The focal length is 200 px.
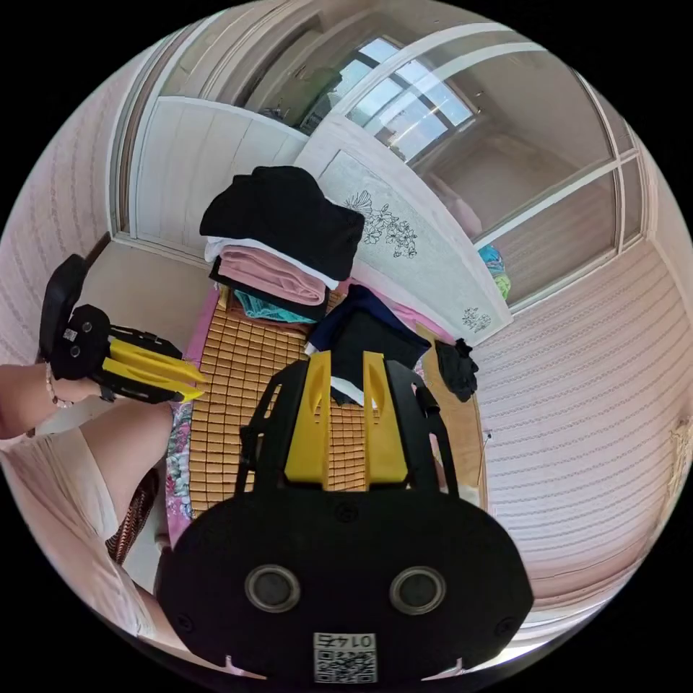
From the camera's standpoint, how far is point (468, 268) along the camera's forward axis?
1016mm

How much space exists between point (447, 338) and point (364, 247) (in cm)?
108.7

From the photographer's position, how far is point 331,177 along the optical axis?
1.989ft

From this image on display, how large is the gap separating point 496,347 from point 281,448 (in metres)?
2.170

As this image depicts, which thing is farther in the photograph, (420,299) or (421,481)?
(420,299)

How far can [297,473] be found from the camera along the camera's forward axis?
5.9 centimetres

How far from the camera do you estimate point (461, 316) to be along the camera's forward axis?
137.5 cm

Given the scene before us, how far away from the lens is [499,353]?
1.606 metres

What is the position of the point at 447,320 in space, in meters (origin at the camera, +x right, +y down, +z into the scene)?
(0.769, -0.251, 1.397)

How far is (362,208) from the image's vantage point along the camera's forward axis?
2.404 ft

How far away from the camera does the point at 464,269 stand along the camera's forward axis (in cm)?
102.5

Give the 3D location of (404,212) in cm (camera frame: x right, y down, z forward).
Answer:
(26.4, -63.3, 75.8)

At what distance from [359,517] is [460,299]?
1482 millimetres

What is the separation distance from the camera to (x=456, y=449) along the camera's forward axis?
1.158 metres

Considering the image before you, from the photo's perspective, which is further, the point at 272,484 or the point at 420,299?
the point at 420,299

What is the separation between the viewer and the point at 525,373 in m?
1.347

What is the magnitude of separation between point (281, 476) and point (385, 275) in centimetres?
111.9

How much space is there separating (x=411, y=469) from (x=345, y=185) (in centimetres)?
91.4

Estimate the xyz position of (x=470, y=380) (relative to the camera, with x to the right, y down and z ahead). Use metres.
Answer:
(1.004, 0.219, 1.442)

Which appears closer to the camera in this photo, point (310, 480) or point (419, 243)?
point (310, 480)

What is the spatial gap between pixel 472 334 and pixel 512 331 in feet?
1.464
